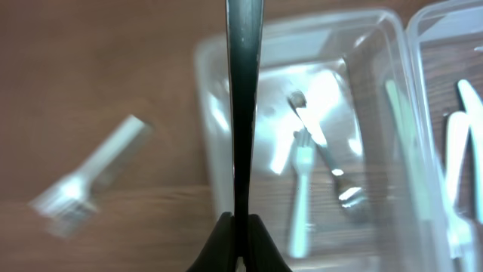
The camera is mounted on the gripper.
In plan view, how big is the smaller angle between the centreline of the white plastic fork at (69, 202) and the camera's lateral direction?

40°.

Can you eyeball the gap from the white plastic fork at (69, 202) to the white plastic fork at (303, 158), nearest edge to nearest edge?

0.192 meters.

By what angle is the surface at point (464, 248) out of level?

9°.

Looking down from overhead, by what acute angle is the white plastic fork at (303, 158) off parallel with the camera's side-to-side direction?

87°.

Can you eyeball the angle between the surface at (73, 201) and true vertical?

90°.

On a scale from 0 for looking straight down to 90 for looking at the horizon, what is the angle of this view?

4°.

